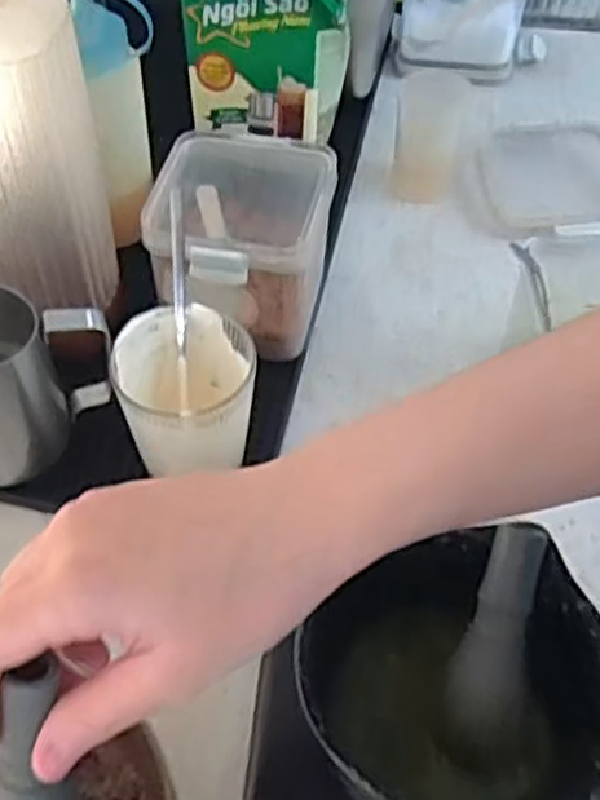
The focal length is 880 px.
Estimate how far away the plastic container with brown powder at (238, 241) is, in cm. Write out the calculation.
Opposite edges: (264, 136), (265, 360)
True span: about 14.8 cm
Span in the image = sqrt((265 - 264)^2 + (360 - 136)^2) = 224 px
Distance from the camera = focal length * true span / span in the image = 880 * 14.8 / 224 = 58.1 cm
